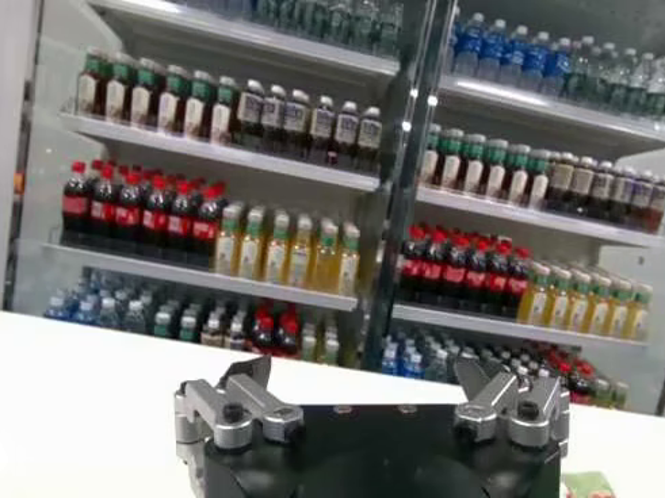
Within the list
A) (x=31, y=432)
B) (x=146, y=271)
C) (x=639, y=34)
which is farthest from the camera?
(x=639, y=34)

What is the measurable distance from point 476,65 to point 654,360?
1108 mm

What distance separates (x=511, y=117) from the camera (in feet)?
5.14

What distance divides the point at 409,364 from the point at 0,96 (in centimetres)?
190.5

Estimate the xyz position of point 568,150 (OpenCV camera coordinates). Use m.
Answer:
(0.904, -0.376, 1.696)

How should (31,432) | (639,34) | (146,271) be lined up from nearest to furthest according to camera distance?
(31,432)
(146,271)
(639,34)

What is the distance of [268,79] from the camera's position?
1.57m

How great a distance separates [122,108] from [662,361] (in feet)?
5.93

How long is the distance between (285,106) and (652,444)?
3.722ft

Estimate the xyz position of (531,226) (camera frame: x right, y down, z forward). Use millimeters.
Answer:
(758, -85, 1687)

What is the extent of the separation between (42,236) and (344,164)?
34.62 inches

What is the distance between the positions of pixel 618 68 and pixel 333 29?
0.93 meters

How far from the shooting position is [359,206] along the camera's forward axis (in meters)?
1.55

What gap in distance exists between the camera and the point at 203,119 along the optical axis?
129.0 cm

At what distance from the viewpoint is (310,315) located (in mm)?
1530

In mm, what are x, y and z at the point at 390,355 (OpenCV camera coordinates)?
(181, 329, 1377)

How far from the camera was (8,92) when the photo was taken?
1.82 metres

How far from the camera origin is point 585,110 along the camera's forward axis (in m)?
1.42

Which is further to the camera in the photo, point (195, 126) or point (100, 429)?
point (195, 126)

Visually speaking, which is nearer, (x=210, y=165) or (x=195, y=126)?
(x=195, y=126)

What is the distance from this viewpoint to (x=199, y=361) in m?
0.55

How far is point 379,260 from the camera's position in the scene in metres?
1.24

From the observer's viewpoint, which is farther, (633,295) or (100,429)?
(633,295)
